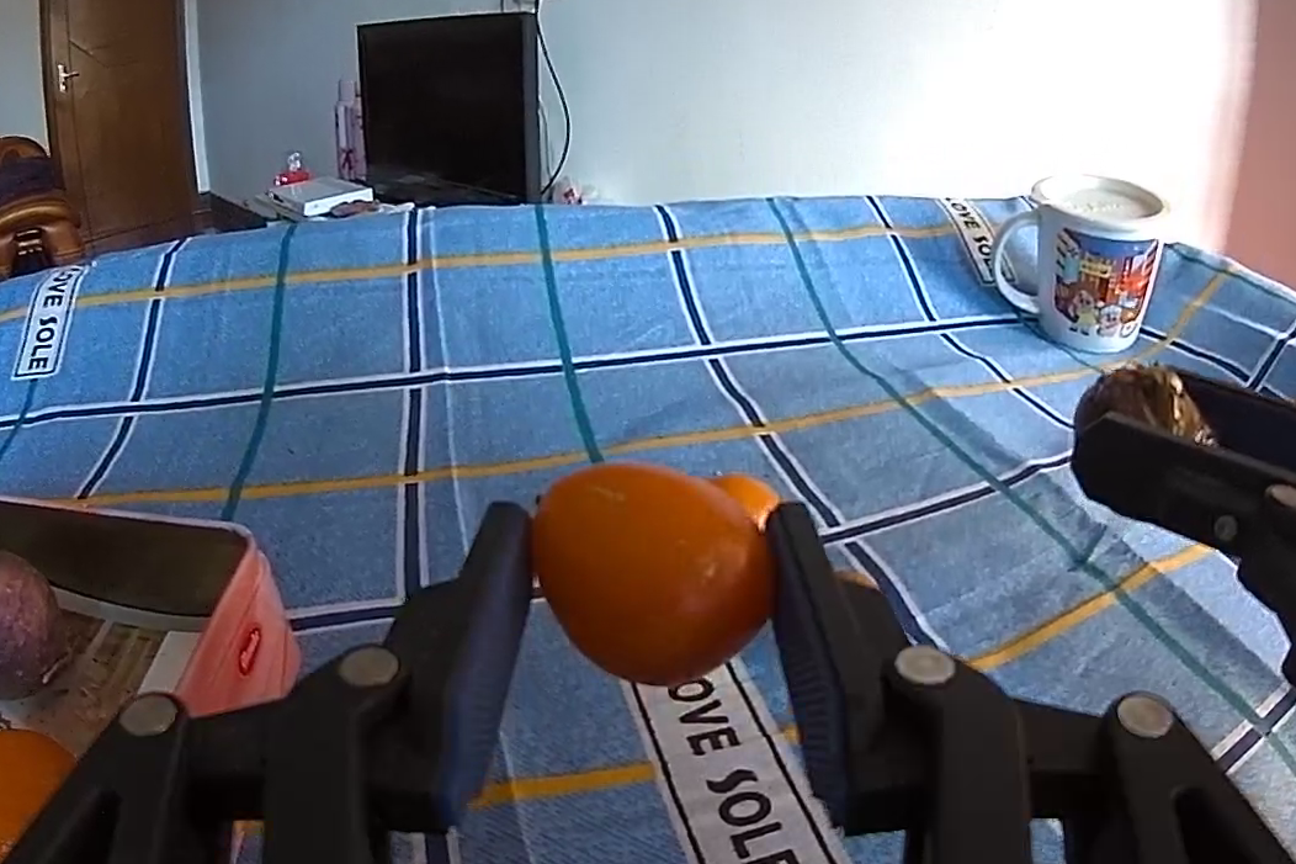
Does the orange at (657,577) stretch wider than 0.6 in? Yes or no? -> Yes.
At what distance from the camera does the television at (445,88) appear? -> Approximately 69.3 in.
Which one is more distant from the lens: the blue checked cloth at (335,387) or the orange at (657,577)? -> The blue checked cloth.
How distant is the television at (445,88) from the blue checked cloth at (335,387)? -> Approximately 62.3 in.
